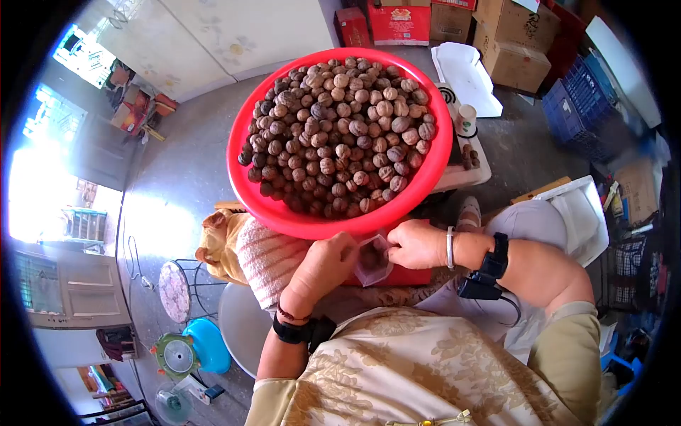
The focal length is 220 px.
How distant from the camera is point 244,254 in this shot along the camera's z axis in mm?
408

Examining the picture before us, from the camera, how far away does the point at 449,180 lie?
0.530m

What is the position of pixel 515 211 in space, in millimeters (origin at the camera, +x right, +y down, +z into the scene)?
(310, -10, 312)

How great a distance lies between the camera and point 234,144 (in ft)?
1.586

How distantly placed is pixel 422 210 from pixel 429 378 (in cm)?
65.4

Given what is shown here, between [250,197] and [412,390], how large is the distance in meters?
0.454

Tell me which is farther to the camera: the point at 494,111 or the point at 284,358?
the point at 494,111

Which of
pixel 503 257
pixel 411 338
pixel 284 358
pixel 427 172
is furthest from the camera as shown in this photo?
pixel 427 172

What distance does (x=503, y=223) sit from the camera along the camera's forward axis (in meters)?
0.338

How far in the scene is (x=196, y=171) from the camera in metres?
1.126

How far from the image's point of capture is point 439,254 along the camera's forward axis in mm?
271

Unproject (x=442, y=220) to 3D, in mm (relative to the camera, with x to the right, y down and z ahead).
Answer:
(340, 14, 714)

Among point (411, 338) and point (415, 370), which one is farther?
point (411, 338)

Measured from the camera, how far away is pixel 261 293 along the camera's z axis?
408 mm

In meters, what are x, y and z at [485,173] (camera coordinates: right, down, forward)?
(0.395, -0.121, 0.519)

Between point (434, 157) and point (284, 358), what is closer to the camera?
point (284, 358)

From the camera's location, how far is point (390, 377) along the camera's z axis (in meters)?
0.194

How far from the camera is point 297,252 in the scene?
1.403 ft

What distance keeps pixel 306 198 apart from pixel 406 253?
276 mm

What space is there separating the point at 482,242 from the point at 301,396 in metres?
0.302

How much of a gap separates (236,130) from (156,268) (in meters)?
1.493

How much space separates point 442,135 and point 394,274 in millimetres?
332

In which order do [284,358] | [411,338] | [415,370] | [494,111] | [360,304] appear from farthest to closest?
1. [494,111]
2. [360,304]
3. [284,358]
4. [411,338]
5. [415,370]
